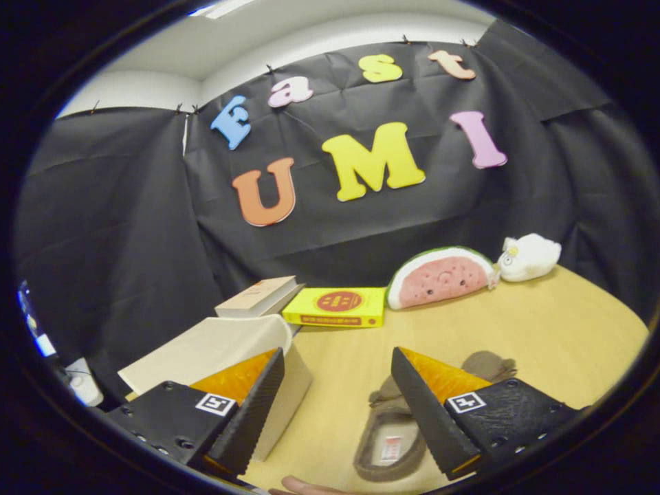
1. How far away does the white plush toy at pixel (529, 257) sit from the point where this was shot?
Roughly 39.8 cm
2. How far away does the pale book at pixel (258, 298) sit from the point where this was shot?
Roughly 60.1 cm
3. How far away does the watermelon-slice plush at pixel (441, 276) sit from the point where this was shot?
Roughly 49.7 cm
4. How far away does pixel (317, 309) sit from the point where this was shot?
Roughly 54.7 cm
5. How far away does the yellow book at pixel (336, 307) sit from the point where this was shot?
Roughly 54.2 cm
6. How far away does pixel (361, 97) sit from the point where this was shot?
Roughly 77.1 cm
